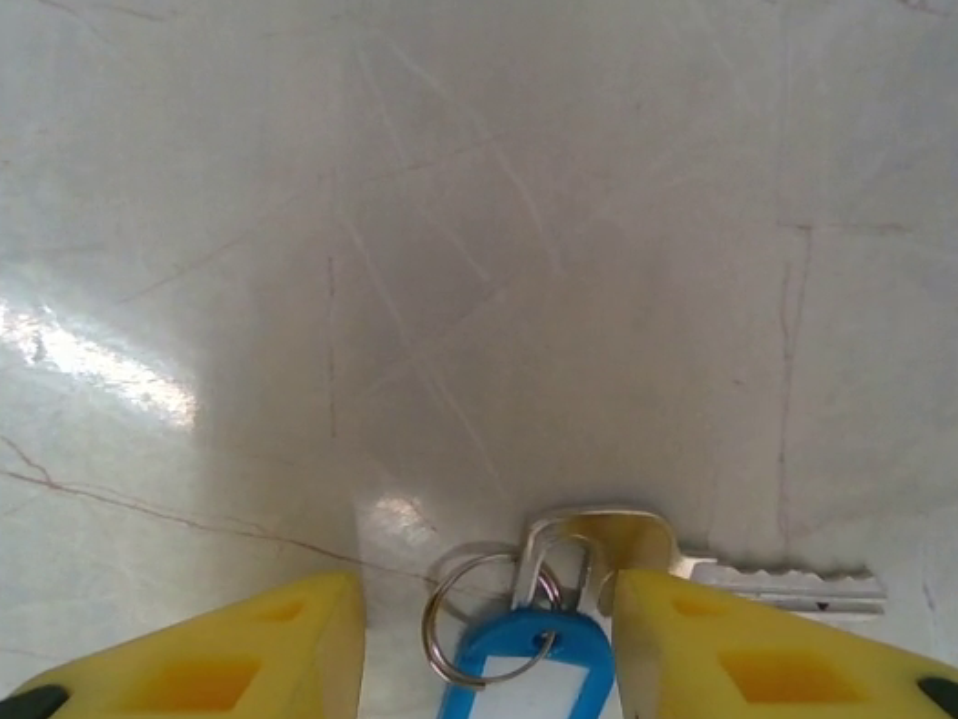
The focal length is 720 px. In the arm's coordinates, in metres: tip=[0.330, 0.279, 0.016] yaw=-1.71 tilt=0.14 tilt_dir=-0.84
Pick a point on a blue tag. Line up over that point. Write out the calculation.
Blue tag: pixel (511, 701)
Going straight down, the gripper lands at: (484, 596)
Offset right in the picture ≈ 0.004 m
Offset up in the picture ≈ -0.020 m
Picture right, in the arm's axes = (cos(yaw), sin(yaw)) = (cos(-1.71), sin(-1.71)) = (-0.139, -0.990)
Picture up, in the arm's axes = (-sin(yaw), cos(yaw)) = (0.990, -0.139)
Move = offset right × picture right + offset up × picture up = 0.004 × (-0.139, -0.990) + (-0.020) × (0.990, -0.139) = (-0.020, -0.001) m
New position = tip + move = (0.330, 0.279) + (-0.020, -0.001) = (0.310, 0.278) m
Distance to move = √((-0.020)² + (-0.001)²) = 0.02002 m
Lined up already (within 0.02 m)? 0.02002 ≥ 0.02, so no
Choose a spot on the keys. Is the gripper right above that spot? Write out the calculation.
Keys: pixel (758, 583)
Going straight down, the gripper lands at: (484, 596)
Offset right in the picture ≈ 0.037 m
Offset up in the picture ≈ 0.000 m
Picture right, in the arm's axes = (cos(yaw), sin(yaw)) = (cos(-1.71), sin(-1.71)) = (-0.139, -0.990)
Picture up, in the arm's axes = (-sin(yaw), cos(yaw)) = (0.990, -0.139)
Move = offset right × picture right + offset up × picture up = 0.037 × (-0.139, -0.990) + 0.000 × (0.990, -0.139) = (-0.005, -0.037) m
New position = tip + move = (0.330, 0.279) + (-0.005, -0.037) = (0.325, 0.242) m
Distance to move = √((-0.005)² + (-0.037)²) = 0.037 m
Lined up (within 0.02 m)? 0.037 ≥ 0.02, so no
